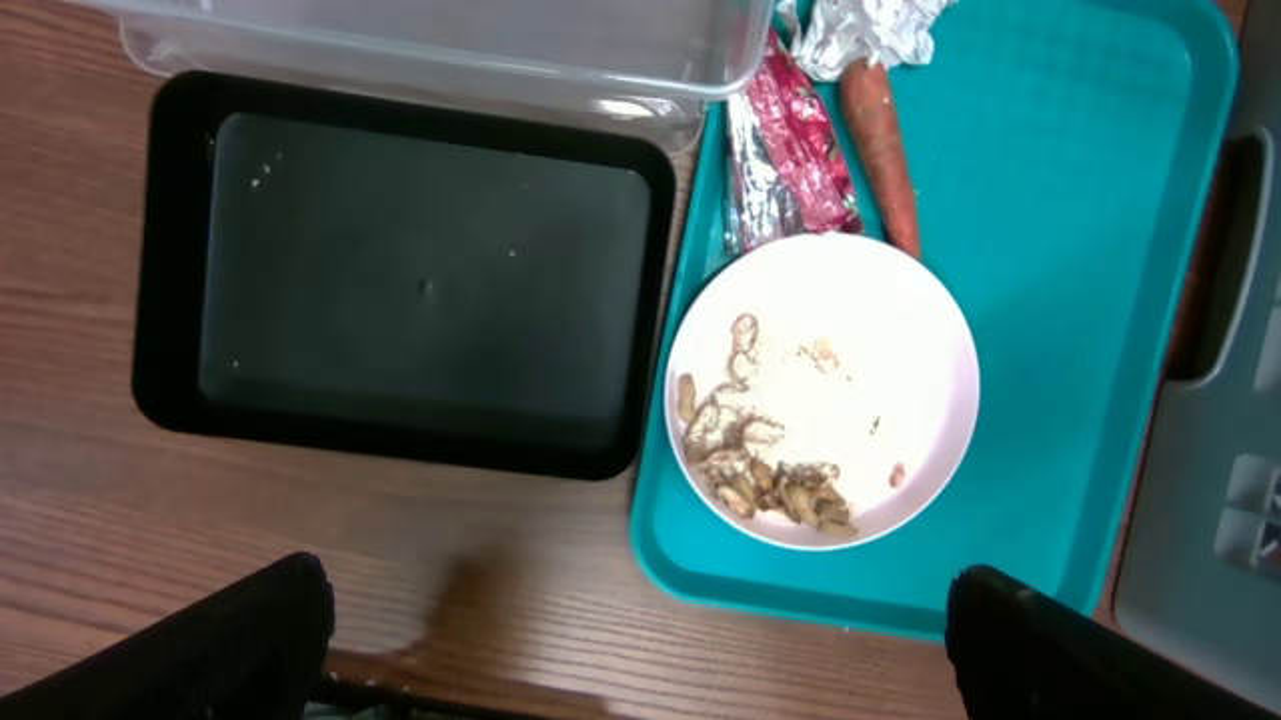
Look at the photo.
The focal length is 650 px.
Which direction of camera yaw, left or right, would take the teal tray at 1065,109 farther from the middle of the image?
left
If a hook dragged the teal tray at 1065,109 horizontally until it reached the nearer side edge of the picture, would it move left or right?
right
